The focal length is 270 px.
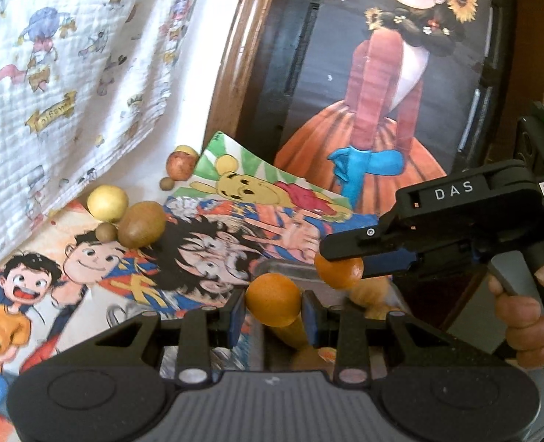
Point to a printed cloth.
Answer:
(50,86)

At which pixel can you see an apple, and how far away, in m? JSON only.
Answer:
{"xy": [180, 165], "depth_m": 0.520}

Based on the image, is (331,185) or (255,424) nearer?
(255,424)

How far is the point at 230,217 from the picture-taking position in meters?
0.442

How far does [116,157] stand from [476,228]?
433 mm

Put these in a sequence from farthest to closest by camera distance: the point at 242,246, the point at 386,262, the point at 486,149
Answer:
the point at 486,149, the point at 242,246, the point at 386,262

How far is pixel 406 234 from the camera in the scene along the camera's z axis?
140 mm

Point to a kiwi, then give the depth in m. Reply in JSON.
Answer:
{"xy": [142, 224], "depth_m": 0.304}

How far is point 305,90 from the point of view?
2.485ft

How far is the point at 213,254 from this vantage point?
0.352m

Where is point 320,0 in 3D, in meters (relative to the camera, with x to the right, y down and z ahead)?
(0.149, -0.682, 0.625)

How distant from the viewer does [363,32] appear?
65.7cm

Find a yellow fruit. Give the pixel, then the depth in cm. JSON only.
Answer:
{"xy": [108, 202], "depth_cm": 32.3}

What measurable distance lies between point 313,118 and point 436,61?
481mm

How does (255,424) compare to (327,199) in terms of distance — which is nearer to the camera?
(255,424)

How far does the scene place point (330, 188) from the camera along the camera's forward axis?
880 millimetres

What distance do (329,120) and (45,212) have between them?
0.766 metres

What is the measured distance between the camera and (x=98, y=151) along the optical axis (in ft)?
1.038

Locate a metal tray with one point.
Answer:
[285,268]

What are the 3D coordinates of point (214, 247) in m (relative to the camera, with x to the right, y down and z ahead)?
(-0.079, 0.036, 0.366)

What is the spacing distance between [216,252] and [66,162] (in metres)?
0.231

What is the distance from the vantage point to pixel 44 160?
0.207 metres

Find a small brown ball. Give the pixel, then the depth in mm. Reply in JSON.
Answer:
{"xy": [107, 232], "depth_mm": 299}
